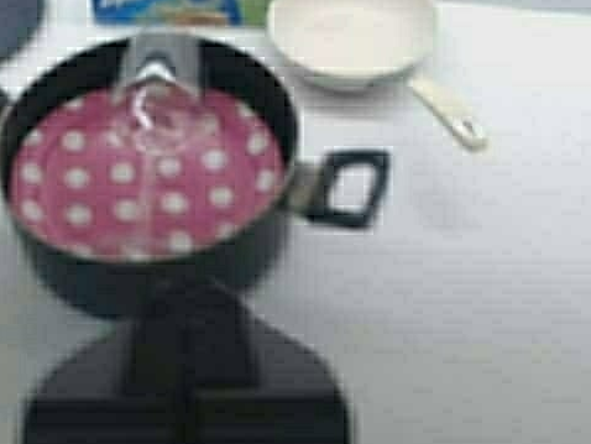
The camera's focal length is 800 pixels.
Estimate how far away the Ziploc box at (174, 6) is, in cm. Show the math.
True span ≈ 17.7 cm
Edge pixels: (93, 6), (267, 6)
Span in pixels = 267 - 93 = 174 px
Depth = focal length × true span / span in pixels = 800 × 17.7 / 174 = 81.4 cm
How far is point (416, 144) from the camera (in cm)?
71.6
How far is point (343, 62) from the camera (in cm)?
77.6
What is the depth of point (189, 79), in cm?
62.9
